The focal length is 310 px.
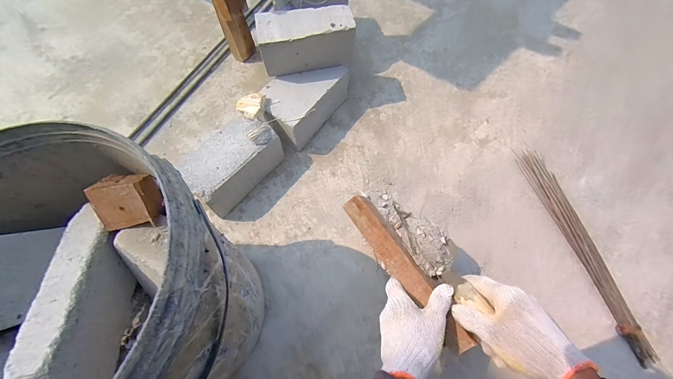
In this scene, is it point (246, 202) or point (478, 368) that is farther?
point (246, 202)

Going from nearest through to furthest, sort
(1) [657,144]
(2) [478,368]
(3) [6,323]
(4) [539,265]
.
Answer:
(3) [6,323], (2) [478,368], (4) [539,265], (1) [657,144]

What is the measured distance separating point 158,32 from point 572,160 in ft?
3.768

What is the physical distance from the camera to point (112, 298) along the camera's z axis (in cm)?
35.5

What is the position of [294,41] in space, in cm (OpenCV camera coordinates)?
(-8.4, -29.5, 61.8)

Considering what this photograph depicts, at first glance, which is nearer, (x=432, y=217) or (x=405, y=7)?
(x=432, y=217)

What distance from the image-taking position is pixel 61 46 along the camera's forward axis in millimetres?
888

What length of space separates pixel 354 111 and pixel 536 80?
48.3 cm

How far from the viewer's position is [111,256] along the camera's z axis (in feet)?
1.182

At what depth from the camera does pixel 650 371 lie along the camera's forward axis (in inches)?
20.24

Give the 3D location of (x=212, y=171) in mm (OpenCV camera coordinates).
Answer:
(-236, -34, 587)

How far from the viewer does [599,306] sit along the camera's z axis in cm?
56.2

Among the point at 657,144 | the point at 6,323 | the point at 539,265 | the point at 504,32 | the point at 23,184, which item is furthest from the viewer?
the point at 504,32

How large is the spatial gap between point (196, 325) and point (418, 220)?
1.155ft

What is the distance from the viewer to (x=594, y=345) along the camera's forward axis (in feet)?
1.766

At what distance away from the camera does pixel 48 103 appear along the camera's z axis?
0.789 meters

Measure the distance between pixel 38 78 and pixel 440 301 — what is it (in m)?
1.126

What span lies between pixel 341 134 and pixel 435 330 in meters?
0.497

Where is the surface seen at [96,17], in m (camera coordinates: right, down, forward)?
(-0.723, -0.519, 0.931)

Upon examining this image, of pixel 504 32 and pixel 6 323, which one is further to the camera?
pixel 504 32

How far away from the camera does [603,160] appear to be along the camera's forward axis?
68.8 cm

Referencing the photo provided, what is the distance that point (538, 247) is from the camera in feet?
2.005

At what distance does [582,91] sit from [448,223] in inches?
20.53
